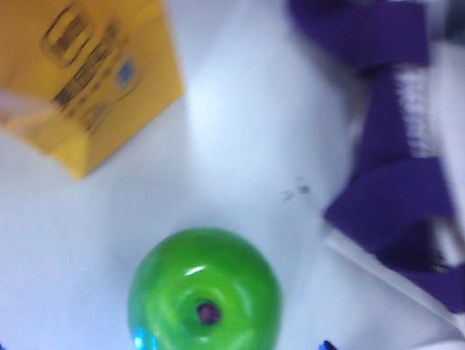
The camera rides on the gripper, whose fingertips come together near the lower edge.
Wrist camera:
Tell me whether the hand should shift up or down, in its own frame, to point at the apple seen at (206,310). down
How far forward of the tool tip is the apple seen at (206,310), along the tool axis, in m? 0.07m
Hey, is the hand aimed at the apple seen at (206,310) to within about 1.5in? no
